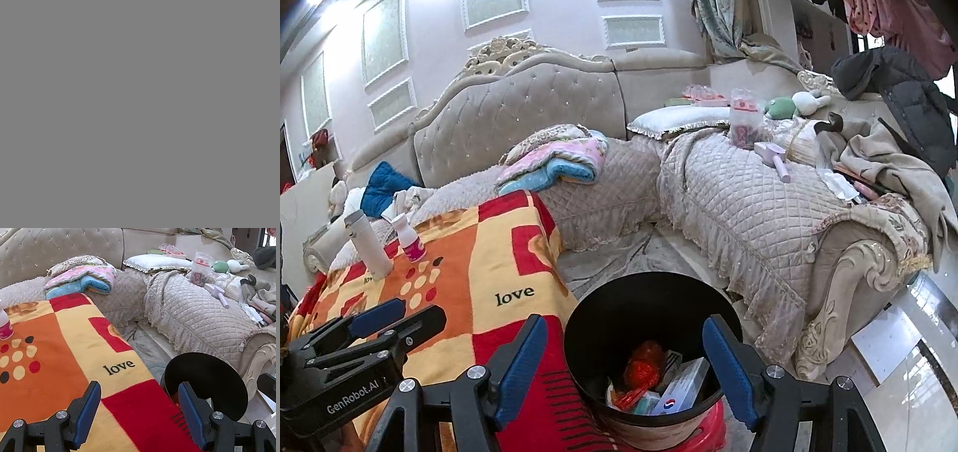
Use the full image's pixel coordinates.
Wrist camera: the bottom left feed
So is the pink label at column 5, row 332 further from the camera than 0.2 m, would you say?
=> Yep
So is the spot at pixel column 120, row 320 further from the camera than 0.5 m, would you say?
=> Yep
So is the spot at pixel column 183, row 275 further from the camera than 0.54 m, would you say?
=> Yep
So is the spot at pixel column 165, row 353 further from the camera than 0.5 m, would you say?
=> Yep
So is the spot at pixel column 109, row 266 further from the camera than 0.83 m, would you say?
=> Yep
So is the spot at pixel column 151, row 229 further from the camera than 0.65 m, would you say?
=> Yep
